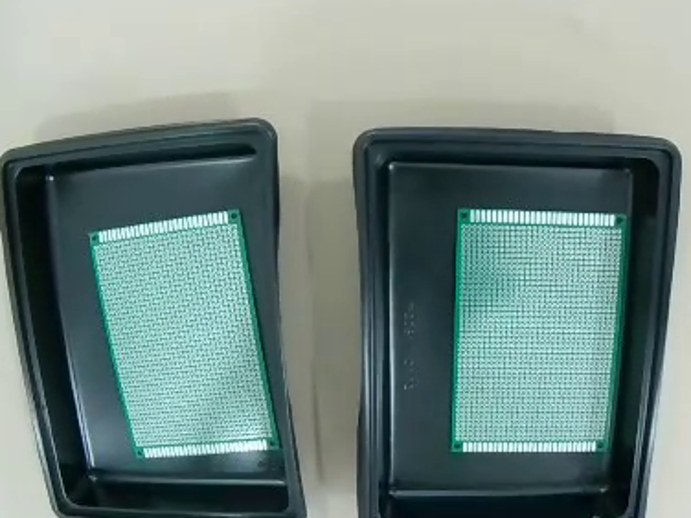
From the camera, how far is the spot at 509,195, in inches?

Approximately 11.4 inches.

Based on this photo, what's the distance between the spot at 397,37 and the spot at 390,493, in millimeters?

Just about 217 millimeters.

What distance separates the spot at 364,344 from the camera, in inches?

11.0 inches from the camera.

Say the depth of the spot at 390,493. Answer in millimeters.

315 millimeters or so.

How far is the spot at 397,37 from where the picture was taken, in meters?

The depth is 0.286 meters.

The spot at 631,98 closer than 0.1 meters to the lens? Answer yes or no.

no

